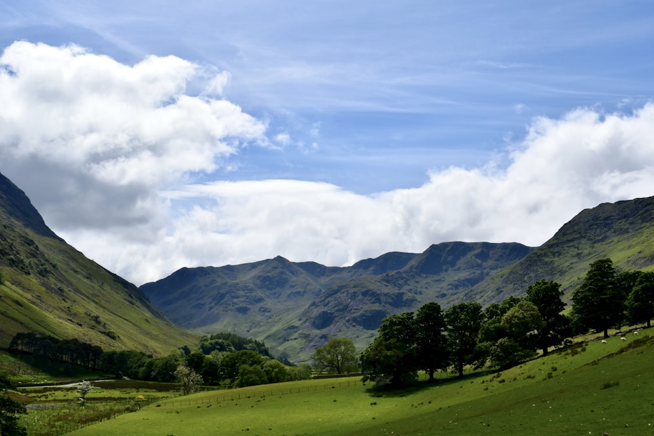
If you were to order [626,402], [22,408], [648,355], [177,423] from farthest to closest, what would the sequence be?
1. [177,423]
2. [22,408]
3. [648,355]
4. [626,402]

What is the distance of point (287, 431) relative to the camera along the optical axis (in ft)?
221

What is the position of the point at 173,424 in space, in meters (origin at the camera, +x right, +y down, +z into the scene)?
(-26.33, 35.49, 78.81)

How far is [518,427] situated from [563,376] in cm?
2331

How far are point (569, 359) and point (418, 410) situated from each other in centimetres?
2489

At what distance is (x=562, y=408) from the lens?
44906 mm

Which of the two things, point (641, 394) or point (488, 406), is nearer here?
point (641, 394)

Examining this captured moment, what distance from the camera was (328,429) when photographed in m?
66.2

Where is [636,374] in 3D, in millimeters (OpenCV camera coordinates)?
(33136, 16831, 49219)

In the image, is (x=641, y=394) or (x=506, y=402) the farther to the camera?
(x=506, y=402)

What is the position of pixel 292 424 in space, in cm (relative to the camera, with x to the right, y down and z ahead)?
(-540, 3250, 7219)

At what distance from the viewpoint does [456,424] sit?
5056 centimetres

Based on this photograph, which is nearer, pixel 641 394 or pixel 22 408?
pixel 641 394

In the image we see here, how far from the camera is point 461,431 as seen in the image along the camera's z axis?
46.7 m

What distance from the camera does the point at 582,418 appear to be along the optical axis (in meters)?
40.2

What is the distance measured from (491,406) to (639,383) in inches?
660

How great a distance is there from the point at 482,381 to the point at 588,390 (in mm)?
31353

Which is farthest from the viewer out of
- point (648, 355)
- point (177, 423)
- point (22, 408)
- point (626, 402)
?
point (177, 423)

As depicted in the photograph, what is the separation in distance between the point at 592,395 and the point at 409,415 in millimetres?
27070

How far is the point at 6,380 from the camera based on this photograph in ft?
230

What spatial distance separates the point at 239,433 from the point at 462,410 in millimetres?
32746

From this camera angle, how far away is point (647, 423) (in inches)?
1377

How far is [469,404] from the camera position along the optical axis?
204 ft
